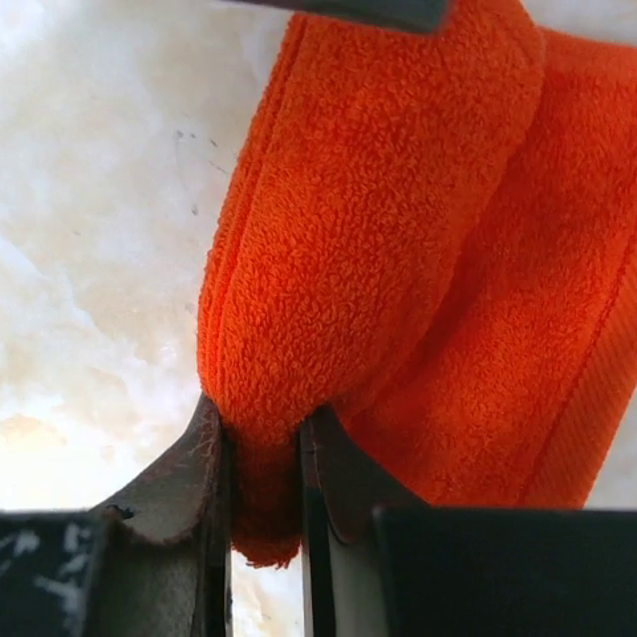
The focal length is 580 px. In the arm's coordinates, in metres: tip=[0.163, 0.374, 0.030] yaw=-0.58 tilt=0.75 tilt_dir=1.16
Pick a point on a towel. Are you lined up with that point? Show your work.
Towel: at (482, 173)
Going straight down, the gripper lands at: (289, 385)
Gap right in the picture ≈ 0.045 m
Gap up in the picture ≈ 0.054 m
Picture right, in the arm's axes = (cos(yaw), sin(yaw)) = (cos(-0.58), sin(-0.58)) = (0.836, -0.548)
Picture up, in the arm's axes = (-sin(yaw), cos(yaw)) = (0.548, 0.836)
Move = gap right * picture right + gap up * picture up = 0.045 * (0.836, -0.548) + 0.054 * (0.548, 0.836) = (0.067, 0.020) m
Target = tip + move = (0.163, 0.374) + (0.067, 0.020) = (0.230, 0.394) m
Distance to move = sqrt(0.067^2 + 0.020^2) = 0.070 m
Lined up (within 0.02 m)? 0.070 >= 0.02, so no
